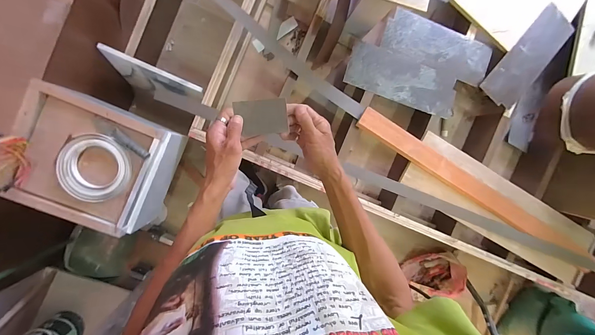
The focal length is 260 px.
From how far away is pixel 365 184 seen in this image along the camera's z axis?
3.920 ft

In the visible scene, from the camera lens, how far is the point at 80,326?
1197 mm

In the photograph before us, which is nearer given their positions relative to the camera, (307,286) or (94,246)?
(307,286)

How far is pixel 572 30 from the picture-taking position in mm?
1050

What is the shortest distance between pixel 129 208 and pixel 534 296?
199.7 centimetres

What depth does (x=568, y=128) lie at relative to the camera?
3.265ft

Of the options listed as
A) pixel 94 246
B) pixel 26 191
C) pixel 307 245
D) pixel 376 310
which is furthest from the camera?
pixel 94 246

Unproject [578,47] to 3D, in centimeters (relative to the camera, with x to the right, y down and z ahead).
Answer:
(113.3, -48.3, 105.6)

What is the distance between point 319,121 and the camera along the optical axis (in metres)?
0.451

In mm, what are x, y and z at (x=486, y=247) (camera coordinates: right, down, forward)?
(910, 385, 1258)

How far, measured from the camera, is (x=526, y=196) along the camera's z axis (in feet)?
3.637

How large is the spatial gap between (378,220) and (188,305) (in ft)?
4.227

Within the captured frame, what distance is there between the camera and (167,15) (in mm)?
1183

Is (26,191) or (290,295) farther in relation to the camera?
(26,191)

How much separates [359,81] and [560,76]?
882mm

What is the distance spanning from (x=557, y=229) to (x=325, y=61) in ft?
4.119

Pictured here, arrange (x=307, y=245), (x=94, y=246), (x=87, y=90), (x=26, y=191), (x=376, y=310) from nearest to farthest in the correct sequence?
1. (x=376, y=310)
2. (x=307, y=245)
3. (x=26, y=191)
4. (x=87, y=90)
5. (x=94, y=246)

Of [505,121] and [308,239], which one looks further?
[505,121]

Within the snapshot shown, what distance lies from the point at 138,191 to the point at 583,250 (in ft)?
6.037

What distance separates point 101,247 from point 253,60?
1.177m

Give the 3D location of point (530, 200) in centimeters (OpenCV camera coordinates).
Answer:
(99.3, 13.9, 111.3)

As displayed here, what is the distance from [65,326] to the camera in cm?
113.9

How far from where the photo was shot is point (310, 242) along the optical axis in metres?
0.344
